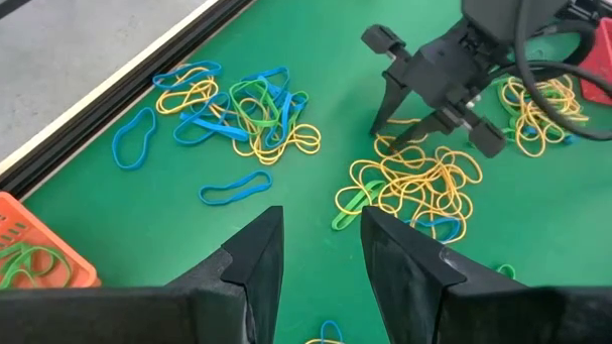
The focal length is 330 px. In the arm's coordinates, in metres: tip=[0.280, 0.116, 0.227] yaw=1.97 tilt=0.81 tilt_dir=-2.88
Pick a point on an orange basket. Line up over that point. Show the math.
Orange basket: pixel (3, 224)
Going straight down, the gripper lands at: (269, 287)
Error right in the image ~ -0.232 m
Error up in the image ~ 0.044 m
Image right, in the arm's axes = (cos(yaw), sin(yaw)) = (cos(1.97), sin(1.97)) = (-0.389, 0.921)
Image up, in the arm's axes = (-sin(yaw), cos(yaw)) = (-0.921, -0.389)
Move = error right * image right + error up * image up = -0.232 * (-0.389, 0.921) + 0.044 * (-0.921, -0.389) = (0.050, -0.231) m
Target = tip + move = (0.280, 0.116) + (0.050, -0.231) = (0.330, -0.115) m
Length of the move = sqrt(0.050**2 + (-0.231)**2) = 0.236 m
Lined up to begin with (within 0.02 m)? 0.236 >= 0.02, so no
